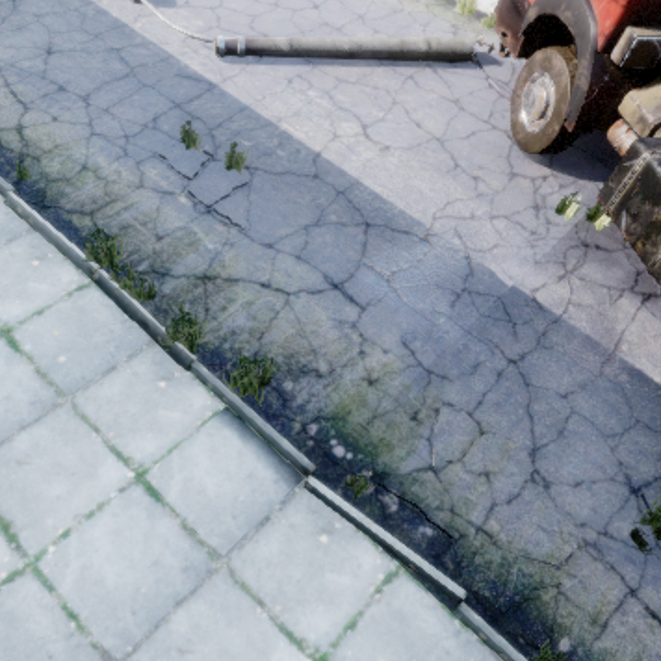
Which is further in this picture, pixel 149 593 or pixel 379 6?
pixel 379 6

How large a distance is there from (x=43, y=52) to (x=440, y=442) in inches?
298

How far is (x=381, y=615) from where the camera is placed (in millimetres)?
4420

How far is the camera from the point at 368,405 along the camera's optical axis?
18.3 ft

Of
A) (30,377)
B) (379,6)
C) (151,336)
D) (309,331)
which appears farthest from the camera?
(379,6)

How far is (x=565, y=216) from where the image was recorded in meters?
7.82

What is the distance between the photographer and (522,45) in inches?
325

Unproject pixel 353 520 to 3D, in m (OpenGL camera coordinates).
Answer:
(0.18, -1.56, -4.76)

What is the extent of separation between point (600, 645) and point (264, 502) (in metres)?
2.81

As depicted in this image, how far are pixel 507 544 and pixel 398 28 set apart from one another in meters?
8.69

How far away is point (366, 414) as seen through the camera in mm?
5504

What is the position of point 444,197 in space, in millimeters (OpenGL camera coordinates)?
(1413, 1647, -7704)

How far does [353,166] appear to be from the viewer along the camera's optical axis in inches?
308

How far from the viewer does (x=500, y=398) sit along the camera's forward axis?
5891mm

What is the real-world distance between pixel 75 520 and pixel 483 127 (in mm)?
7483

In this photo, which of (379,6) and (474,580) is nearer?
(474,580)

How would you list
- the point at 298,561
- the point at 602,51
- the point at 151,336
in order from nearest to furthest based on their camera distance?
the point at 298,561, the point at 151,336, the point at 602,51

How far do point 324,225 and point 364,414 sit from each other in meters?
2.54

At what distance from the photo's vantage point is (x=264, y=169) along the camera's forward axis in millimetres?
7474

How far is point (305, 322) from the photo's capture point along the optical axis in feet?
19.9

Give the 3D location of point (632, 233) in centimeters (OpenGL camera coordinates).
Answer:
(310, 99, -644)

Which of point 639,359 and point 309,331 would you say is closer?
point 309,331

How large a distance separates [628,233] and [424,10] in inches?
258
